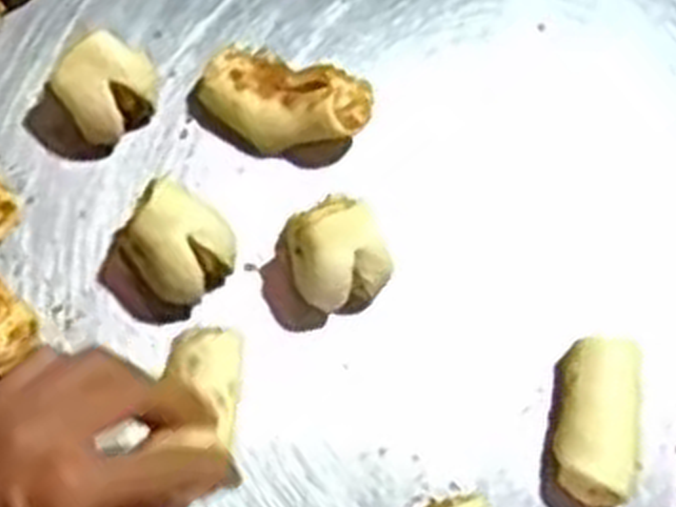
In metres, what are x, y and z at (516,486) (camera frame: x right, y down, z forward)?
(0.088, 0.116, 0.646)

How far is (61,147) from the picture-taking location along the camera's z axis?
2.205ft

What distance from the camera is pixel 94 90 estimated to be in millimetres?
648

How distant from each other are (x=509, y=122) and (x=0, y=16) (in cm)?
29.0

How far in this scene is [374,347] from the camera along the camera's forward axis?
663 mm

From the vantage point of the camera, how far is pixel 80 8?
0.705 meters

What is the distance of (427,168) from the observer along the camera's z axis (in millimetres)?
705

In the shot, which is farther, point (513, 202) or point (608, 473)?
point (513, 202)

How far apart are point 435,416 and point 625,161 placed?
18.8cm

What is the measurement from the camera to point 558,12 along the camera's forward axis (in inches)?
29.44

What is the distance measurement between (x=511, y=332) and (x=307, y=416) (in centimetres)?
12.1

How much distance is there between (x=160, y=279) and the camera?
0.631 meters

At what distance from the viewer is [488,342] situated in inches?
26.72

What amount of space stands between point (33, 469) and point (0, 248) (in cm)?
23.9

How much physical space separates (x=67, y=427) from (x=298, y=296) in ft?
0.744

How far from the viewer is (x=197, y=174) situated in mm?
684

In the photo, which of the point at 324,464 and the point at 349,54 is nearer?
the point at 324,464

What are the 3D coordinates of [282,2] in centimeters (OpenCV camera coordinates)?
(-3.2, -14.4, 72.4)

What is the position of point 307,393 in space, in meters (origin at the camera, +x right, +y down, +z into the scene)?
(-0.016, 0.071, 0.643)

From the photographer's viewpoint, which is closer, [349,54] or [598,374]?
[598,374]
